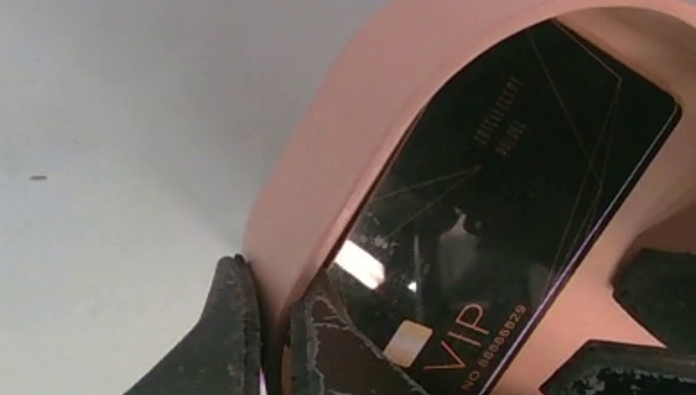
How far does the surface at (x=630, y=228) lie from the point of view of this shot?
0.185 m
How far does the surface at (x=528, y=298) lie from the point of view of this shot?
0.182 m
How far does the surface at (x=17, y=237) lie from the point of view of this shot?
0.158 m
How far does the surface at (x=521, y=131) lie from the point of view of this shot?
0.164 m
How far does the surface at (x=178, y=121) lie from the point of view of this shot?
0.174 m
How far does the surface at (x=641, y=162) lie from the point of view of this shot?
0.177 m
